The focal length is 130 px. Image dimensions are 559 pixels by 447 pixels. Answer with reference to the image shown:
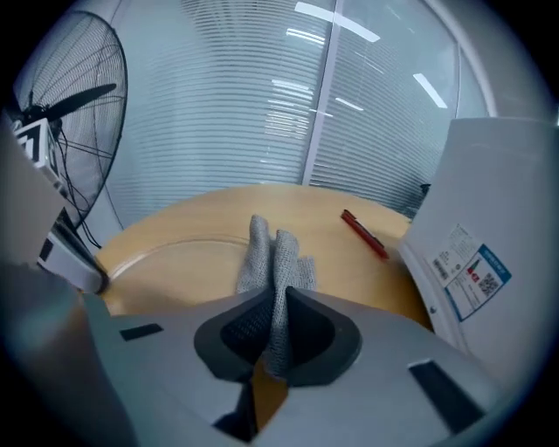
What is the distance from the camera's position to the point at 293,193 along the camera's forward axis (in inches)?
15.01

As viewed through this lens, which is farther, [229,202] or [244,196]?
[244,196]

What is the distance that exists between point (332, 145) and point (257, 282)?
0.58 m

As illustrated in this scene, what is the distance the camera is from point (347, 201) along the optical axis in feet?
1.34

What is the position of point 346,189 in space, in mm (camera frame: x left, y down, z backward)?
(-328, -166, -607)

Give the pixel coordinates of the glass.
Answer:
(166, 257)

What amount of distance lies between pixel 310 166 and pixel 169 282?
55.3 centimetres

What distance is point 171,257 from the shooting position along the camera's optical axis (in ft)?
0.42

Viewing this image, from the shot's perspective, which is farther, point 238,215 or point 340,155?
point 340,155

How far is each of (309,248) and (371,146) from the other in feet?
2.06

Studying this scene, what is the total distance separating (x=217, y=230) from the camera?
19.3 cm

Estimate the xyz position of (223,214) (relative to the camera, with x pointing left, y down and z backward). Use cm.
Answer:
(10.6, -1.5, -23.2)

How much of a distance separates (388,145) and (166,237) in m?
0.87

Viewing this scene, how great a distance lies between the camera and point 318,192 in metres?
0.43

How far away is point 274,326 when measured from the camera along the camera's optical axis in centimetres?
8.9

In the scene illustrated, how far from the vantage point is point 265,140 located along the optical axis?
0.46m

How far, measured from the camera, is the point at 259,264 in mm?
119

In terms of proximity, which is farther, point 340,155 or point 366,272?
point 340,155
